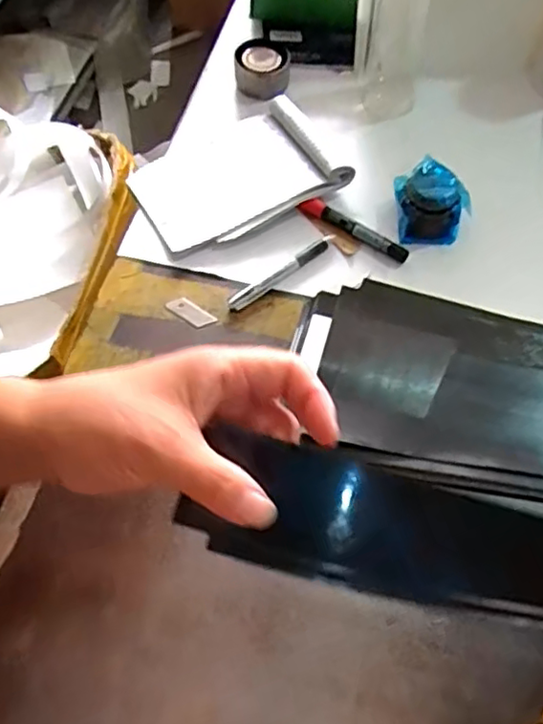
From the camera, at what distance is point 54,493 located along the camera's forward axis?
502 millimetres

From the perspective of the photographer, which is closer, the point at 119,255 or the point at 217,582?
the point at 217,582

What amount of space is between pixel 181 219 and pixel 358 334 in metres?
0.218

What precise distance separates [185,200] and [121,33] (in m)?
1.253

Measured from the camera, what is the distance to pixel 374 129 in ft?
2.347

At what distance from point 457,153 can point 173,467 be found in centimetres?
56.6

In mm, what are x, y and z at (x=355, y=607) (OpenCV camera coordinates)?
(64, 187, 453)

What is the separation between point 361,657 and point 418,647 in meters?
0.043

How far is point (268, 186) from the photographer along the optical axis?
2.119 ft

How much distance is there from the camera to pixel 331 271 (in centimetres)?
61.2

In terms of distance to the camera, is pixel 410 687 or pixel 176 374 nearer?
pixel 176 374

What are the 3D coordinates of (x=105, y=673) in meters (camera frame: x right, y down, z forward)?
(-0.117, 0.221, 0.433)

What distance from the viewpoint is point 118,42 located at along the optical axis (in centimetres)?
165.5

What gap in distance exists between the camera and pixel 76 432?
26.0 cm

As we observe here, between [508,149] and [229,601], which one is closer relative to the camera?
[229,601]

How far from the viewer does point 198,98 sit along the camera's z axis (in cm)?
71.1

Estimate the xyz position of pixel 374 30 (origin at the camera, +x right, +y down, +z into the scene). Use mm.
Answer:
(109, -341, 669)

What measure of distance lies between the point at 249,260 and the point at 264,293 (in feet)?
0.143

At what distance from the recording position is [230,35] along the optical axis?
30.47 inches

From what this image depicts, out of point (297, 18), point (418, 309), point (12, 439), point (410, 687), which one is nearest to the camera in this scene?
point (12, 439)

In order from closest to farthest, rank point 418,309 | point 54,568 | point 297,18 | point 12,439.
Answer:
1. point 12,439
2. point 54,568
3. point 418,309
4. point 297,18

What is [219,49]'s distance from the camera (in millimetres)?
761

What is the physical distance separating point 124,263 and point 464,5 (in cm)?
44.2
